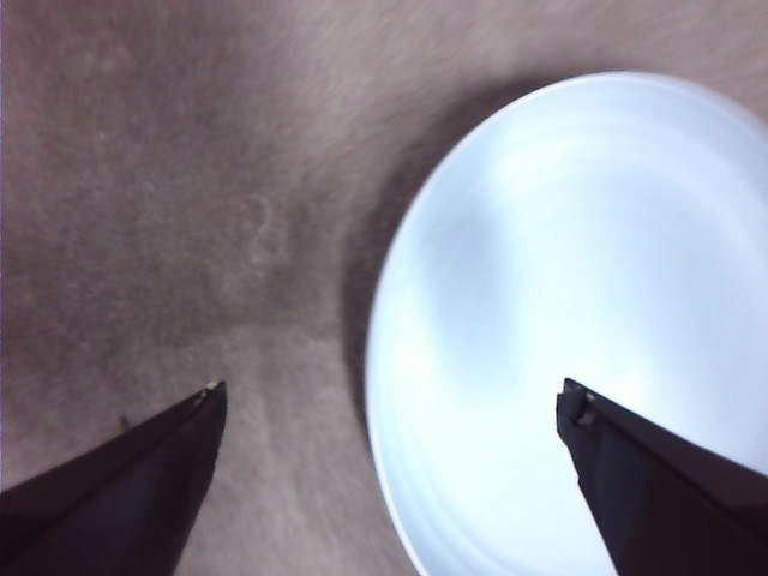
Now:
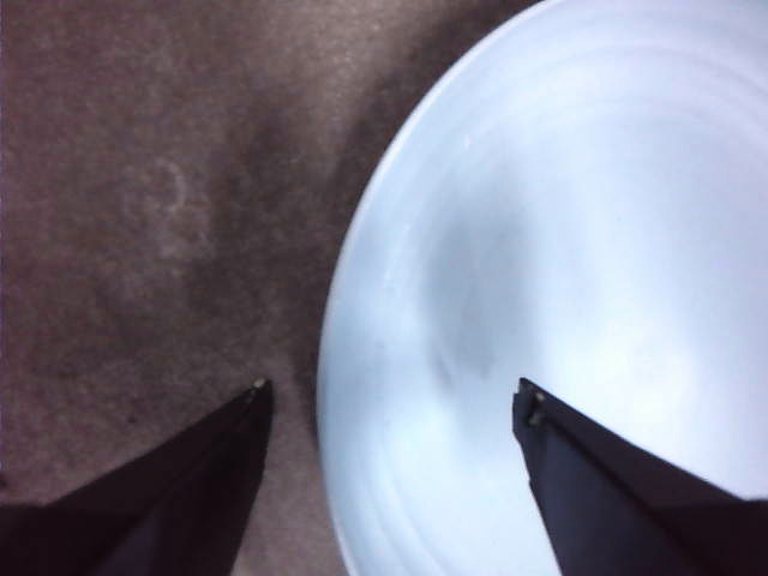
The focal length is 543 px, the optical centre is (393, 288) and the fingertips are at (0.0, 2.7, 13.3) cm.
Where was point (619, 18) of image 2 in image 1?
[585, 106]
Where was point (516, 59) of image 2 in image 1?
[508, 134]
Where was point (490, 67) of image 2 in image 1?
[489, 140]
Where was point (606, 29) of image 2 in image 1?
[575, 113]
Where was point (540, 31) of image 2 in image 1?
[527, 114]
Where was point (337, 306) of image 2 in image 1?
[378, 303]
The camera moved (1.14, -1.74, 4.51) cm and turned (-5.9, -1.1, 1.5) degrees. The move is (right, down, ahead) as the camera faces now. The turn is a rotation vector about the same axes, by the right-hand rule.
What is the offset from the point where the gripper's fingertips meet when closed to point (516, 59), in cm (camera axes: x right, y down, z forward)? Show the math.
In image 1: (508, 134)
Lens distortion: small
With the camera's turn undone = (508, 134) rotated by (5.9, 1.1, -1.5) degrees = (518, 67)
Disparity in y = 67 − 59 = 8 px, too small to triangulate
Depth by eye ≈ 12.8 cm
Right of the camera = (x − centre x) × depth / focal length = (516 − 393) × 12.8 / 543 = 2.9 cm
Down from the camera = (y − centre y) × depth / focal length = (59 − 288) × 12.8 / 543 = -5.4 cm
From the fingertips = (right, down, depth) − fingertips = (2.9, -5.4, 12.8) − (0.0, 2.7, 13.3) = (2.9, -8.1, -0.5) cm
Between the fingers? no
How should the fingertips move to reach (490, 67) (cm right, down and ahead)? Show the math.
In image 1: (489, 140)
Lens distortion: small
With the camera's turn undone = (489, 140) rotated by (5.9, 1.1, -1.5) degrees = (499, 75)
Disparity in x = 499 − 490 = 9 px, too small to triangulate
Depth by eye ≈ 12.5 cm
Right of the camera = (x − centre x) × depth / focal length = (490 − 393) × 12.5 / 543 = 2.2 cm
Down from the camera = (y − centre y) × depth / focal length = (67 − 288) × 12.5 / 543 = -5.1 cm
From the fingertips = (right, down, depth) − fingertips = (2.2, -5.1, 12.5) − (0.0, 2.7, 13.3) = (2.2, -7.8, -0.8) cm
Between the fingers? no
